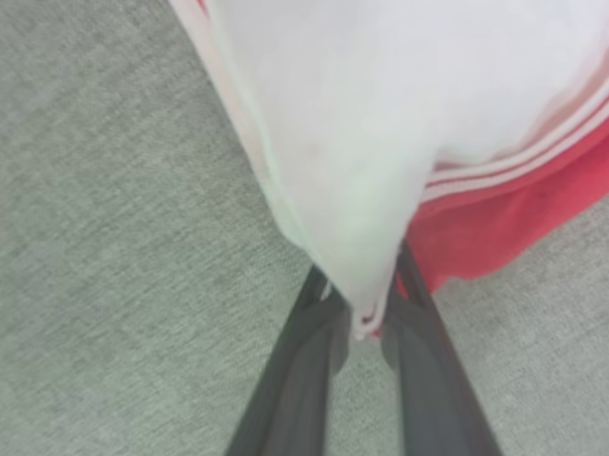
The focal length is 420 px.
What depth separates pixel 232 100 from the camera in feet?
0.34

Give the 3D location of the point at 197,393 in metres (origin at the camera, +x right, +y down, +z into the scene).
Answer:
(-0.031, 0.049, 0.132)

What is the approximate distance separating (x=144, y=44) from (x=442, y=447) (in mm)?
103

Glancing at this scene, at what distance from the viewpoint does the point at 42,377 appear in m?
0.13

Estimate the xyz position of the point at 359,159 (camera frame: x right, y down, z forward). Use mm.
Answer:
(13, -16, 98)

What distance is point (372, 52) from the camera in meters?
0.09

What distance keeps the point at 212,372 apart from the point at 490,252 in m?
0.09

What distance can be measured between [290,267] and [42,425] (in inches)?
3.59

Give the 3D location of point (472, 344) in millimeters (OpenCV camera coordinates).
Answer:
(52, 36, 124)

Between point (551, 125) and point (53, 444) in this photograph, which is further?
point (53, 444)

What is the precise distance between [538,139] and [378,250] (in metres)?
0.05

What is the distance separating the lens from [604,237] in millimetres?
109

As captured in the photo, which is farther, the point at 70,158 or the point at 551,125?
the point at 70,158

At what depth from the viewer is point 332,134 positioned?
0.324 ft

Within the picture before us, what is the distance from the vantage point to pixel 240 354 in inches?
4.98

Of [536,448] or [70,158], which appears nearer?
[70,158]

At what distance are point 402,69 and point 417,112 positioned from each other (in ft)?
0.03

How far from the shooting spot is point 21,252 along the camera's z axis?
4.79 inches

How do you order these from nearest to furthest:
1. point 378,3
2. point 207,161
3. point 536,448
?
point 378,3
point 207,161
point 536,448

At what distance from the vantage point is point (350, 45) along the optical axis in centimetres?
9.3

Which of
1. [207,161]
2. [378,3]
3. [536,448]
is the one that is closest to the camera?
[378,3]

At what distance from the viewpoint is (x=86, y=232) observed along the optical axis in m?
0.12

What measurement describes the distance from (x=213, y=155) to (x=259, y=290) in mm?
38
